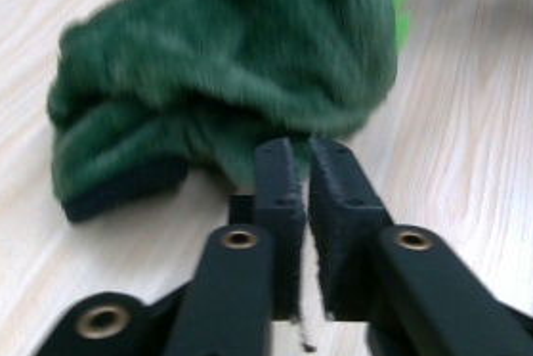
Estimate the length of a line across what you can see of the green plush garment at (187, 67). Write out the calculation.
Actual size ≈ 14.8 cm
Opposite edges: (56, 81), (396, 46)
Apparent size = √((396 - 56)² + (81 - 46)²) = 342 px
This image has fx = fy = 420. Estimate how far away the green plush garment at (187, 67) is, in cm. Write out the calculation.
Depth = focal length × actual size / apparent size = 420 × 14.8 / 342 = 18.2 cm
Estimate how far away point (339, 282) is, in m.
0.08
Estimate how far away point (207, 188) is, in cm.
19.6
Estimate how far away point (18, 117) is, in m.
0.22
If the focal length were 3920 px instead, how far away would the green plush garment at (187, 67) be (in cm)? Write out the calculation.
Depth = focal length × actual size / apparent size = 3920 × 14.8 / 342 = 169.6 cm
